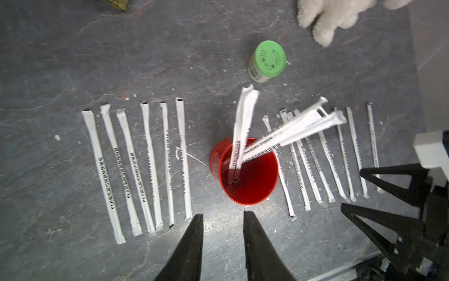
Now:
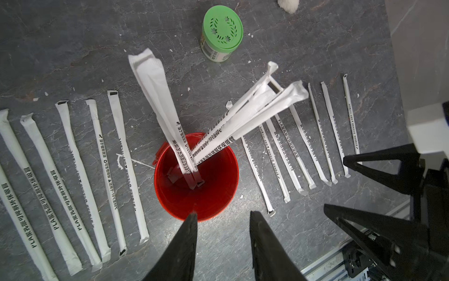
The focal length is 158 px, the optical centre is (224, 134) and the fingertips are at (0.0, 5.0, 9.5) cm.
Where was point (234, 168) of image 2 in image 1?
[274, 170]
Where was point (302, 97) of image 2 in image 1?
[341, 122]
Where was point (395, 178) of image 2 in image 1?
[406, 191]
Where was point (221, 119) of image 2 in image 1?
[275, 130]
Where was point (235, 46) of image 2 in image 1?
[278, 72]
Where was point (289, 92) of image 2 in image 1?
[331, 117]
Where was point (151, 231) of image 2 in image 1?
[194, 214]
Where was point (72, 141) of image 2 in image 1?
[148, 132]
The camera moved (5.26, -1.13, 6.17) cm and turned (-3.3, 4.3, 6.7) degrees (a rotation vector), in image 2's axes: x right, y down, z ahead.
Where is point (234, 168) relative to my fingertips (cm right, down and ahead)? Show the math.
In image 1: (274, 170)
Lens distortion: small
Corrected for the turn = (274, 170) rotated by (3.3, -4.3, -6.7) degrees = (264, 155)
Parallax in x = 264 - 234 = 30 px
Pixels from centre = 264 - 224 = 40 px
Depth = (focal length × move right - pixels from centre × move ahead) / parallax = (158 × 5.26 - 40 × 6.17) / 30 = (831.08 - 246.8) / 30 = 584.28 / 30 = 19.5 cm
Right of the camera ≈ 1.3 cm
Down from the camera ≈ 3.9 cm
From the fingertips = (right, down, depth) - fingertips = (1.3, 3.9, 19.5) - (0.0, 5.0, 9.5) = (1.3, -1.1, 10.0) cm
Between the fingers? no
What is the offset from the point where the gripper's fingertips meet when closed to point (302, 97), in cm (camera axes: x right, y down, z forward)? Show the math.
In image 1: (341, 122)
Lens distortion: small
Corrected for the turn = (341, 122) rotated by (3.3, -4.3, -6.7) degrees = (322, 101)
Parallax in x = 322 - 302 = 20 px
Pixels from centre = 322 - 224 = 98 px
Depth = (focal length × move right - pixels from centre × move ahead) / parallax = (158 × 5.26 - 98 × 6.17) / 20 = (831.08 - 604.66) / 20 = 226.42 / 20 = 11.3 cm
Right of the camera = (x - centre x) × depth / focal length = (302 - 224) × 11.3 / 158 = 5.6 cm
Down from the camera = (y - centre y) × depth / focal length = (97 - 134) × 11.3 / 158 = -2.6 cm
From the fingertips = (right, down, depth) - fingertips = (5.6, -2.6, 11.3) - (0.0, 5.0, 9.5) = (5.6, -7.6, 1.8) cm
Between the fingers? no
